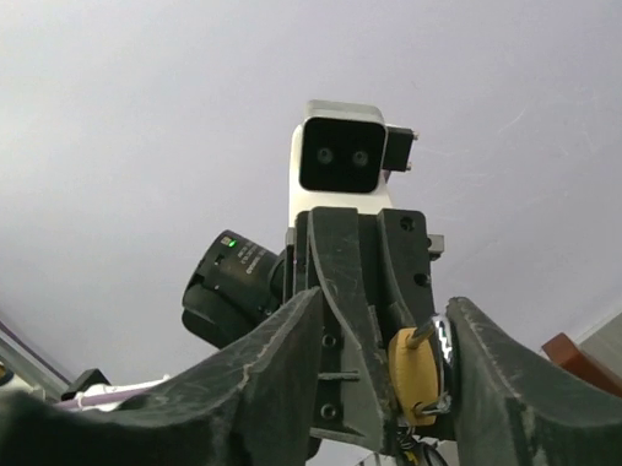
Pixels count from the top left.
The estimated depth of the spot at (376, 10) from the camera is 64.9 centimeters.
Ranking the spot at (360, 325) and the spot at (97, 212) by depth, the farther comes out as the spot at (97, 212).
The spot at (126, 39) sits 66.6 centimeters from the camera.
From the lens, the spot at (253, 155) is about 70.1 centimeters away.
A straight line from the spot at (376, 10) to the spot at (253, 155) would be 23.6 centimeters long.
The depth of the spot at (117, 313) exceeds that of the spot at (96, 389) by 28.6 centimeters.
